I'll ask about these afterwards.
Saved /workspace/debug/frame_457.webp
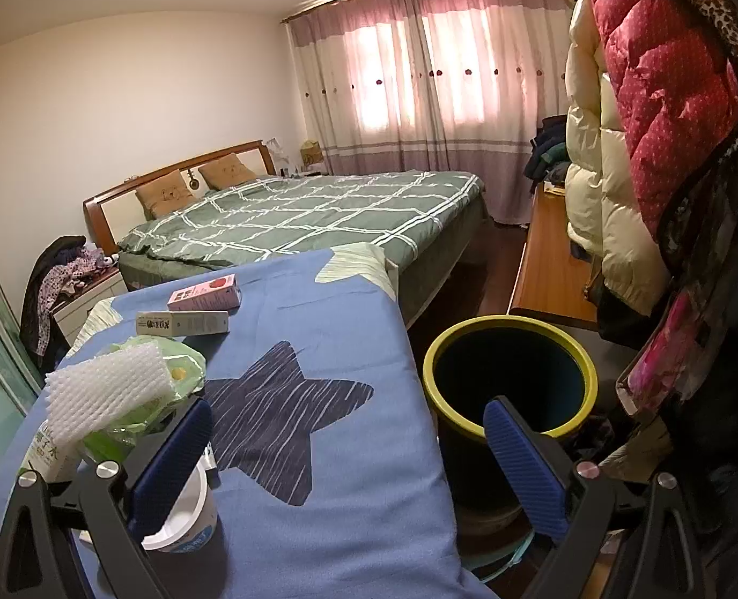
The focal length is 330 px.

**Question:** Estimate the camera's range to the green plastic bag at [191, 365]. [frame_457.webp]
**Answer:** 0.292 m

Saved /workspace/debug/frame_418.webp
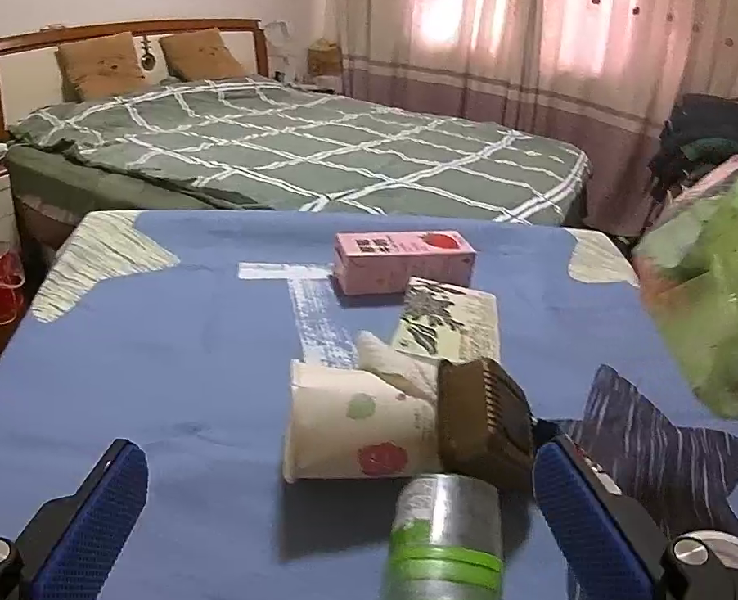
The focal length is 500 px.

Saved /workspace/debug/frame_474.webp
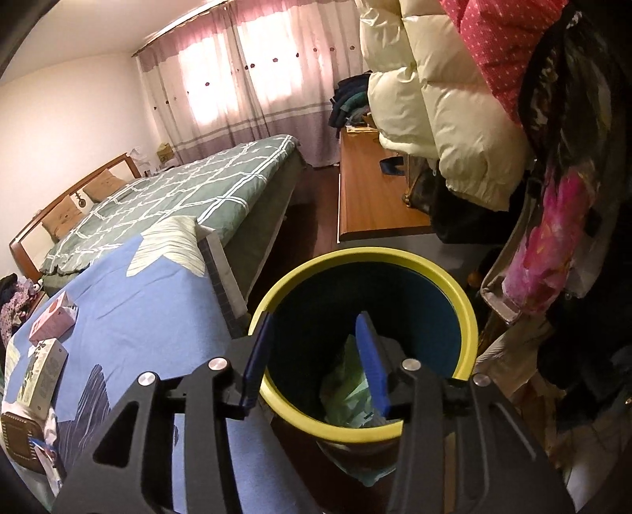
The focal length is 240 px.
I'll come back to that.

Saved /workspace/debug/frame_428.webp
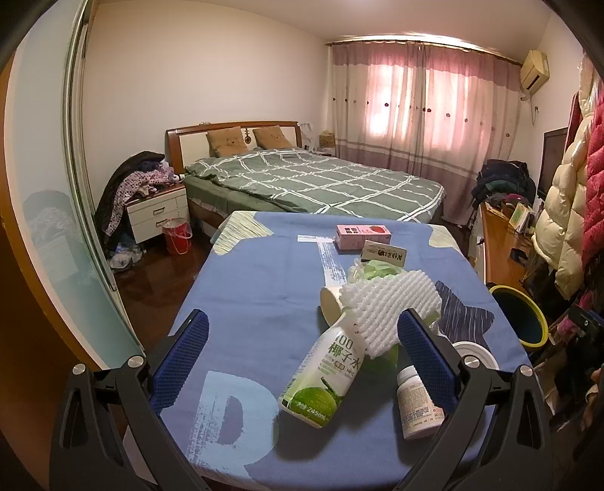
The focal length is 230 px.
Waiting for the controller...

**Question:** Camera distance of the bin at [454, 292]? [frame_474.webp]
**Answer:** 0.231 m

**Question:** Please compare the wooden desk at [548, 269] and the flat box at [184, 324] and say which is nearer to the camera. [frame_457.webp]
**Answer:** the flat box

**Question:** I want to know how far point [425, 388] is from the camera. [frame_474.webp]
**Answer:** 0.061 m

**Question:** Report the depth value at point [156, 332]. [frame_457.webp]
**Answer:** 0.346 m

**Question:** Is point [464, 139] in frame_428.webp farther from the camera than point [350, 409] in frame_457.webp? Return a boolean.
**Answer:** true

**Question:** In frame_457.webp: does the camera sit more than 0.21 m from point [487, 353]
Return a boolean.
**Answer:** true

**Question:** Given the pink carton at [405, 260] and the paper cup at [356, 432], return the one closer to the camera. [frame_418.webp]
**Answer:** the paper cup

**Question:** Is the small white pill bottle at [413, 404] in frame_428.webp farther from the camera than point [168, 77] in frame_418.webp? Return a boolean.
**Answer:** false

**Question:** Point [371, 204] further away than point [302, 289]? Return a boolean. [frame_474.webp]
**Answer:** true

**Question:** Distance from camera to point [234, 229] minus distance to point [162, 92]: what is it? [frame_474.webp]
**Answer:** -1.425 m

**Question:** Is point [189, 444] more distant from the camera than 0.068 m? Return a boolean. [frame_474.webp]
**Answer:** false

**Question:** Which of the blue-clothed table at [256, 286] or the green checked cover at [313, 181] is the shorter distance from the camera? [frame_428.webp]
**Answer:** the blue-clothed table

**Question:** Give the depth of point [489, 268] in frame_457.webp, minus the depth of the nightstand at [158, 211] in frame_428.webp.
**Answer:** 0.567 m

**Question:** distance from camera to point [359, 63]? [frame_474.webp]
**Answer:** 2.107 m

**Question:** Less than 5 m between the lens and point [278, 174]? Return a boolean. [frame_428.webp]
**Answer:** true

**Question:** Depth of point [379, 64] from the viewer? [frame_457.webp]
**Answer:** 2.718 m

